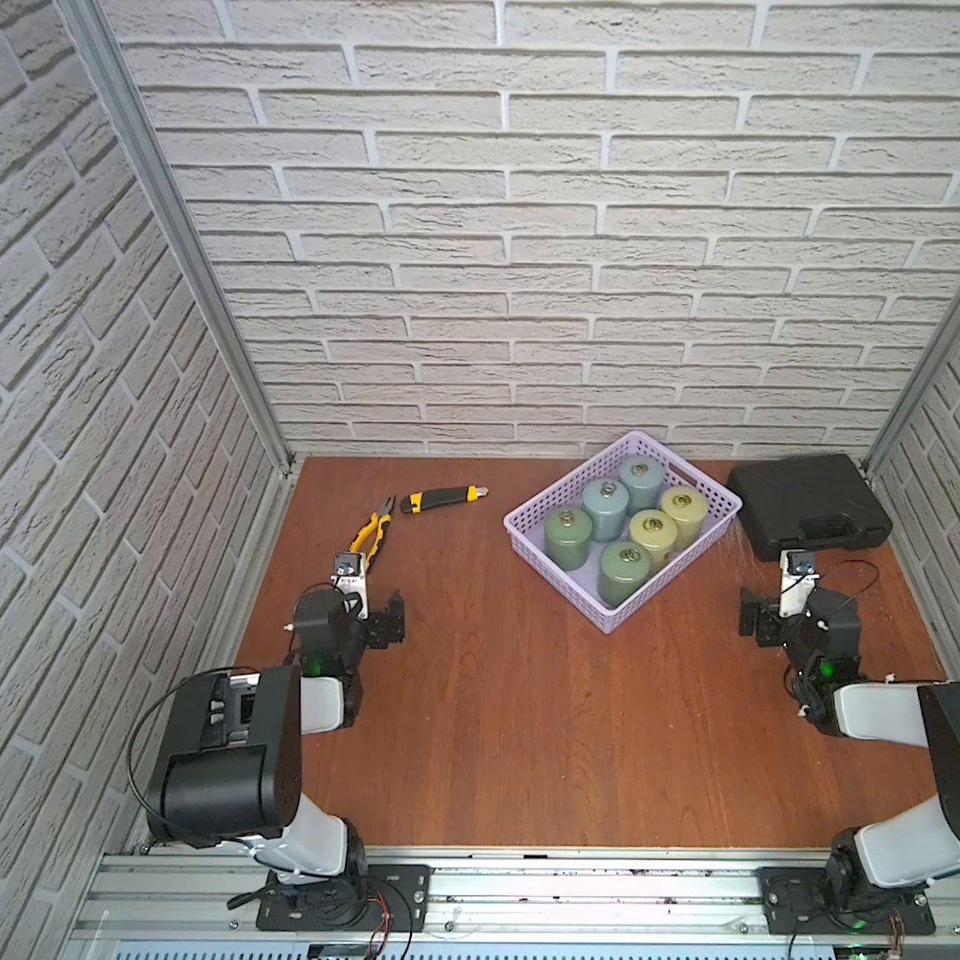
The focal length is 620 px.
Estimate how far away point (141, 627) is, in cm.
84.0
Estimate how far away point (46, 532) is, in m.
0.67
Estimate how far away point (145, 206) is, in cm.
84.3
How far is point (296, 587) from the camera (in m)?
1.05
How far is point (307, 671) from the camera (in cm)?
74.4
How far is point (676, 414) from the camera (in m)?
1.19
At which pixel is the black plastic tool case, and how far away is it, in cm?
(801, 503), 109.7 cm
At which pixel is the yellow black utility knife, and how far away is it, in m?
(436, 496), 1.154 m
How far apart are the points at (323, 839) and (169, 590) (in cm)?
48.2
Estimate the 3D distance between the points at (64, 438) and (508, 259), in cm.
62.6
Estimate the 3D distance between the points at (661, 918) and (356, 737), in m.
0.46
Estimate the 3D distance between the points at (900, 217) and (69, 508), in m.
1.16
